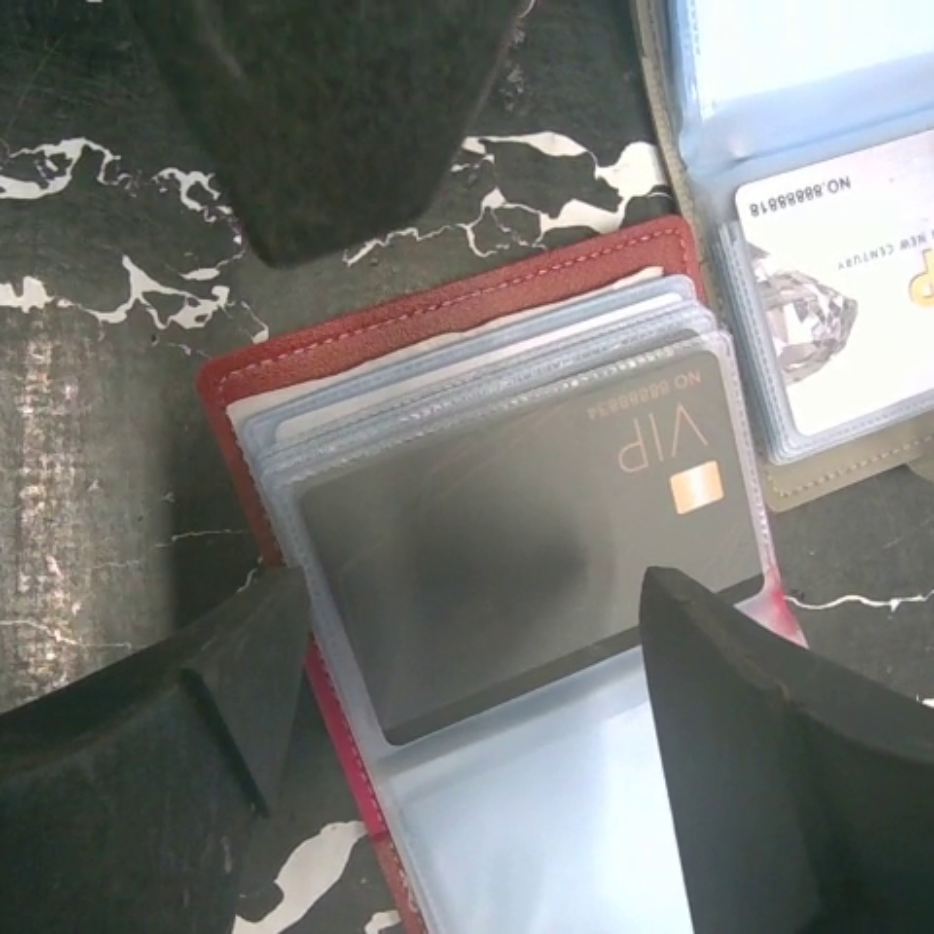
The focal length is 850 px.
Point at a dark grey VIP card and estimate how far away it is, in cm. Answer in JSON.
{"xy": [491, 534], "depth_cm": 16.1}
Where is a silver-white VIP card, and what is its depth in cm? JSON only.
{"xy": [927, 248], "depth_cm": 18.3}
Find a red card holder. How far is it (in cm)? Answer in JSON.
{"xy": [320, 351], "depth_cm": 15.8}
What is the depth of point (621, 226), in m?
0.18
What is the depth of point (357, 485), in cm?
15.2
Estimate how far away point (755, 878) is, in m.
0.09
